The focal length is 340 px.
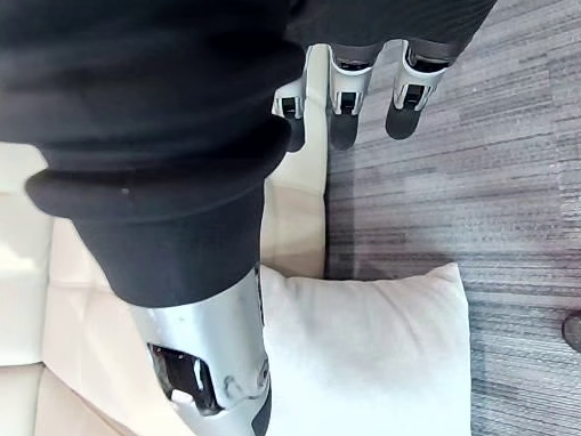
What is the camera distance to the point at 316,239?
2.410ft

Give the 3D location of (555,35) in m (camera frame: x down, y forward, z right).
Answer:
(-0.281, 0.520, 0.408)

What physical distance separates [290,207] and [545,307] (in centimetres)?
45.0

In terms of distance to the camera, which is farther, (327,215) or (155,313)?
(327,215)

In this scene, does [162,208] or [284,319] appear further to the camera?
[284,319]

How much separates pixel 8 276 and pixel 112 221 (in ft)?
3.275

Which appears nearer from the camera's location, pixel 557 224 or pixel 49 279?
pixel 557 224

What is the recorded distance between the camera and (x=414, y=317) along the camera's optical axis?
543mm

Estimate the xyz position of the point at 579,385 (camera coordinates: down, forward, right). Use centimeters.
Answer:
(22.9, 47.1, 39.5)

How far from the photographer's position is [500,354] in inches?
20.34

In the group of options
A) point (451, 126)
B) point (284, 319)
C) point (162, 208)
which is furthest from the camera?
point (451, 126)

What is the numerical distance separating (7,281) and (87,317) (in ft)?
1.404

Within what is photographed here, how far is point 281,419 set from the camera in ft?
1.322

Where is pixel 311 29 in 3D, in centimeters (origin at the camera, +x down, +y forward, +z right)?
(-4.2, 7.6, 0.5)

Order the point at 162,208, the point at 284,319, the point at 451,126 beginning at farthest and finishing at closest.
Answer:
the point at 451,126 > the point at 284,319 > the point at 162,208

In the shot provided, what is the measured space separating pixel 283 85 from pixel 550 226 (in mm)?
588

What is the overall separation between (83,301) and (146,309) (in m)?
0.607

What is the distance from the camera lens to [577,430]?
0.466 metres

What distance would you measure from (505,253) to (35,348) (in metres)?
0.978

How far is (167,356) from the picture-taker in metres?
0.071

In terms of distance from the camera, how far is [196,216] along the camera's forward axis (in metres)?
0.060

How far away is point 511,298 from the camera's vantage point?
1.710ft

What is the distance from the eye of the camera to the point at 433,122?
636 millimetres
